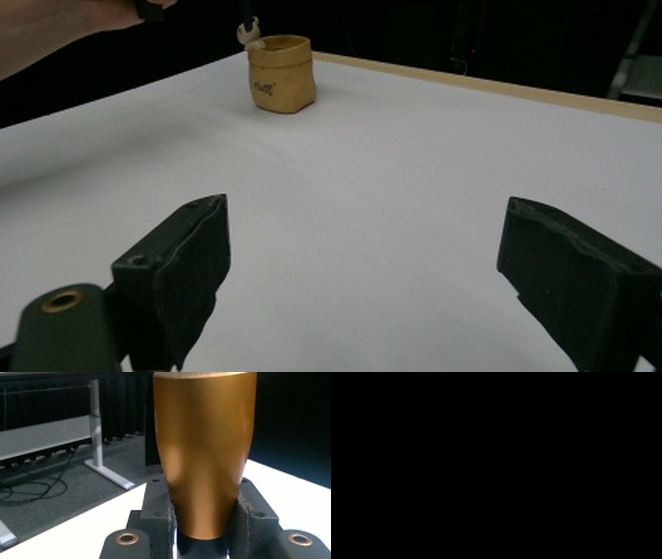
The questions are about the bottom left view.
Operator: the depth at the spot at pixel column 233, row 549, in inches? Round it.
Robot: about 3 in
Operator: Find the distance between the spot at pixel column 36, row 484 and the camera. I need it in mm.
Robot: about 1748 mm
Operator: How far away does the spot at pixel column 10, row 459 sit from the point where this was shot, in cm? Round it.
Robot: about 189 cm
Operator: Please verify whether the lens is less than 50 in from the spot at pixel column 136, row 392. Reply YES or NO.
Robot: NO
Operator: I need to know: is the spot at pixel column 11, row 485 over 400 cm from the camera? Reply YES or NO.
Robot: NO
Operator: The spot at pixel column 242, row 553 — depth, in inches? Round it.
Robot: about 3 in
